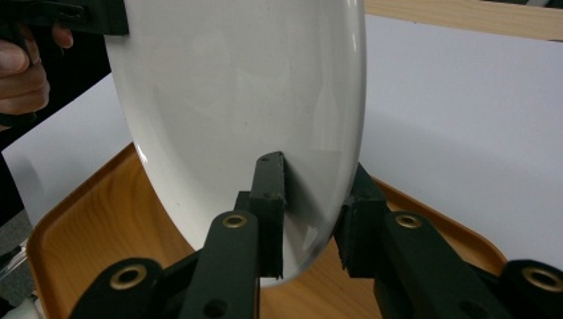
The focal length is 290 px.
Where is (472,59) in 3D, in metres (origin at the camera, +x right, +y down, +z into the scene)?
(0.206, -0.108, 0.309)

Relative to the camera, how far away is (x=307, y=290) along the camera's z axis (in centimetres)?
21.2

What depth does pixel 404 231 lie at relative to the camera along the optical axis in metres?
0.066

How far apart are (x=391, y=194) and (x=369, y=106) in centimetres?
11.4

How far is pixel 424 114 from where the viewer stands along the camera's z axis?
282 mm

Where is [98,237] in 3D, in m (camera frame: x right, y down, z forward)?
(-0.189, 0.081, 0.298)

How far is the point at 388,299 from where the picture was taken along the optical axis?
0.220 ft

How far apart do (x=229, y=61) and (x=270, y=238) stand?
0.095 metres

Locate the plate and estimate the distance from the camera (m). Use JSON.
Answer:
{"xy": [244, 87], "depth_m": 0.130}

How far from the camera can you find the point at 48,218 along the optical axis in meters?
0.326

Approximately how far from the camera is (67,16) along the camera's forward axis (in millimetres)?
177

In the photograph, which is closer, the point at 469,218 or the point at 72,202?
the point at 469,218

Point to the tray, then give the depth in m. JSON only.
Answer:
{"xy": [100, 226], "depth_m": 0.305}

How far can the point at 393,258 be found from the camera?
63mm

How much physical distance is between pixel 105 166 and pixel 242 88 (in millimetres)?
292

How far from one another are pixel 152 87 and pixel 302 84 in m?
0.148

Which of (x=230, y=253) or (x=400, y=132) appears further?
(x=400, y=132)

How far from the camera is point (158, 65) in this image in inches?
7.44

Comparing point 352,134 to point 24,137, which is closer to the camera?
point 352,134
